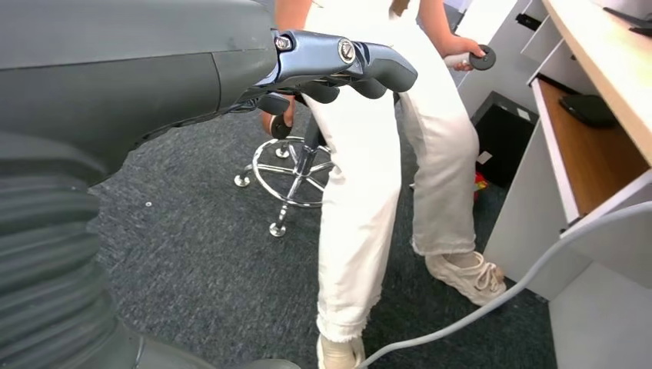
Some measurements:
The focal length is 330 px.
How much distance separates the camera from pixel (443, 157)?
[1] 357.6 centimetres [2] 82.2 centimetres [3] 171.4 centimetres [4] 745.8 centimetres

2

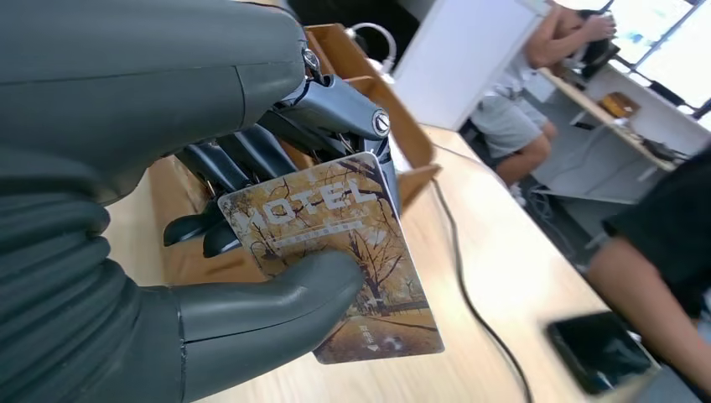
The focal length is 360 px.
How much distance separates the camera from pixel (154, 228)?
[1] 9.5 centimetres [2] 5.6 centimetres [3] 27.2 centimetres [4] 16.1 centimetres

3

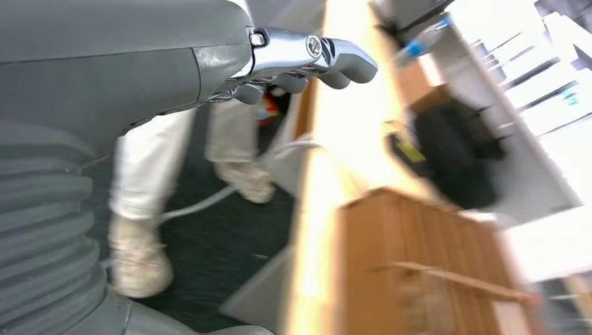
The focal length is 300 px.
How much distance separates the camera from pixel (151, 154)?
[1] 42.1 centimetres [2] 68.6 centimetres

2

